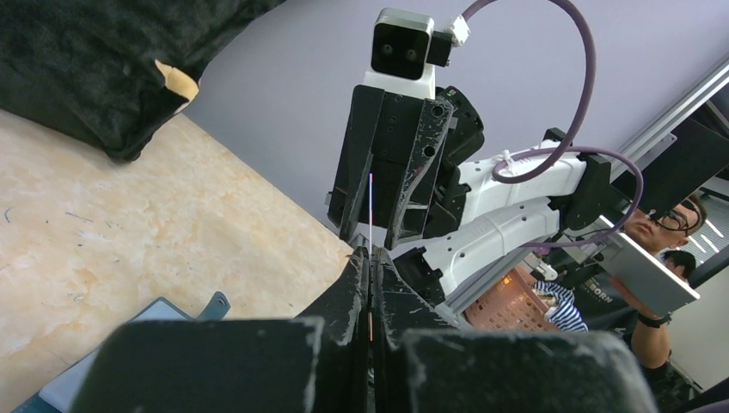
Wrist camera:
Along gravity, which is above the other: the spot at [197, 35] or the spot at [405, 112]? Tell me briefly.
It's the spot at [405, 112].
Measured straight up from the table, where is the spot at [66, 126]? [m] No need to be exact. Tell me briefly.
Its height is 0.02 m.
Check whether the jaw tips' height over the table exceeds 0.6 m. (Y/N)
N
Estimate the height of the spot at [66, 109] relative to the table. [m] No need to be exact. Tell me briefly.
It's 0.04 m up.
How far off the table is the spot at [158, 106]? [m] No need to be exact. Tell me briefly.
It's 0.09 m up.
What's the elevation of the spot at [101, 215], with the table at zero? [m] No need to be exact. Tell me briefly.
Its height is 0.00 m.
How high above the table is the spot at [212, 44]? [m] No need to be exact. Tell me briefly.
It's 0.17 m up.
